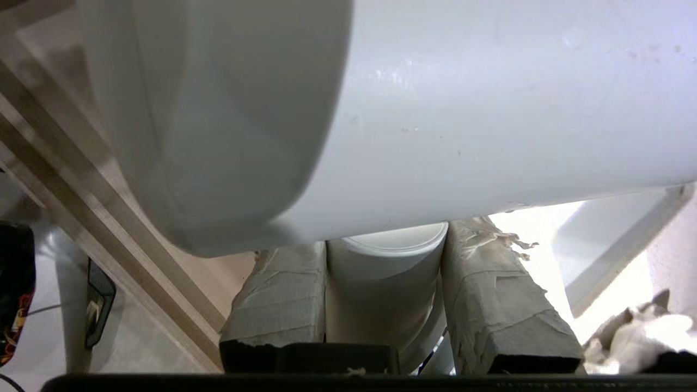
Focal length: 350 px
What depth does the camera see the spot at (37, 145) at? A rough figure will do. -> The camera is 56 cm from the spot at (37, 145).
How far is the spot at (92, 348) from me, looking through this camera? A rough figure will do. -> Its depth is about 77 cm.
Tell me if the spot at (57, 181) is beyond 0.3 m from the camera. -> yep
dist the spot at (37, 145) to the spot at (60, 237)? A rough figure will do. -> Just about 24 cm.
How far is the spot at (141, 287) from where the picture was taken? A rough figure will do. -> Somewhere near 60 cm.
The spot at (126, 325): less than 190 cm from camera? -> yep
